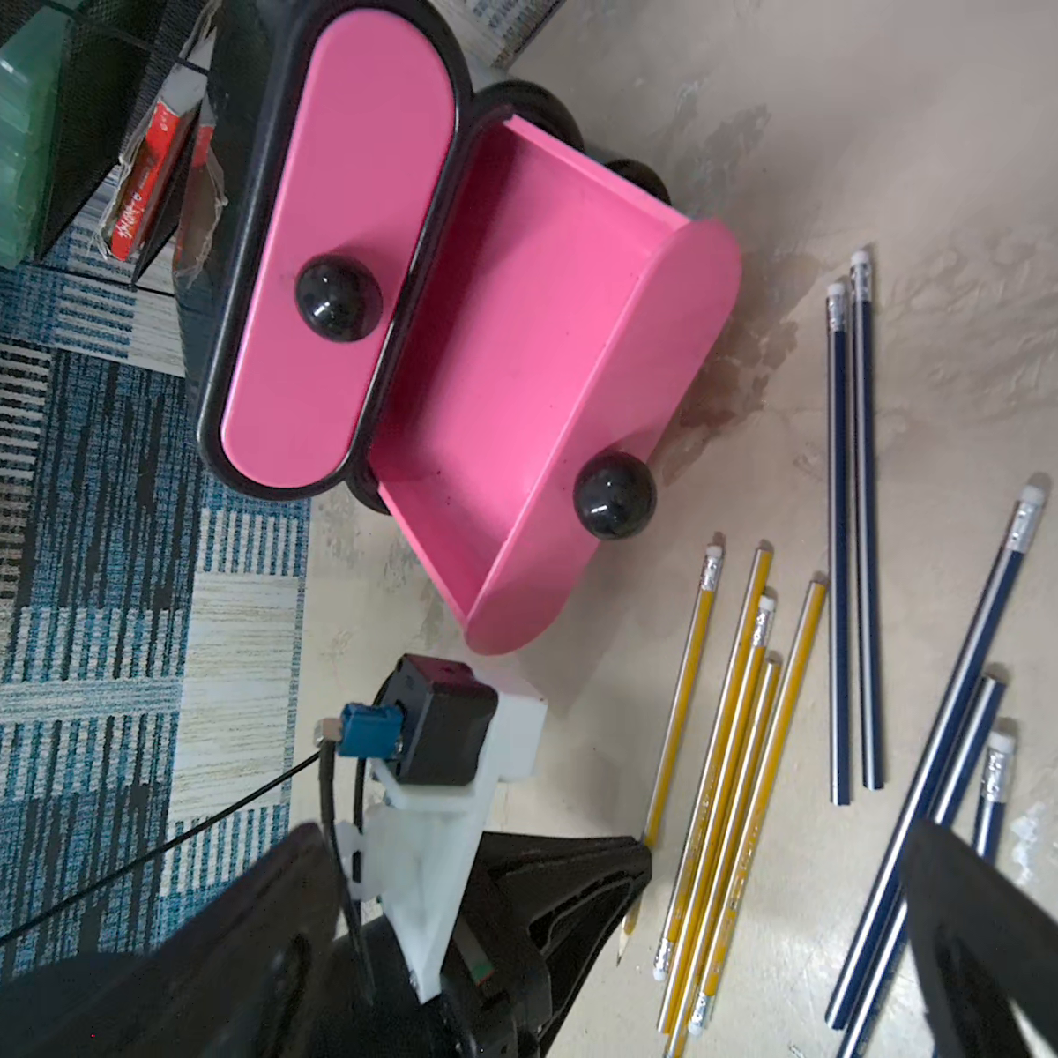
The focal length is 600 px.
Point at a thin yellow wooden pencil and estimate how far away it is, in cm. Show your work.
Position in the image: (763, 553)
Edge pixels: (660, 979), (768, 544)
Span in pixels = sqrt((768 - 660)^2 + (979 - 544)^2) = 448 px
True span ≈ 19.5 cm
Distance from the camera = focal length * true span / span in pixels = 600 * 19.5 / 448 = 26.1 cm
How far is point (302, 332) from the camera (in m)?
0.243
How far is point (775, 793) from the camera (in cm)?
24.7
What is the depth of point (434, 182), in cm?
23.8
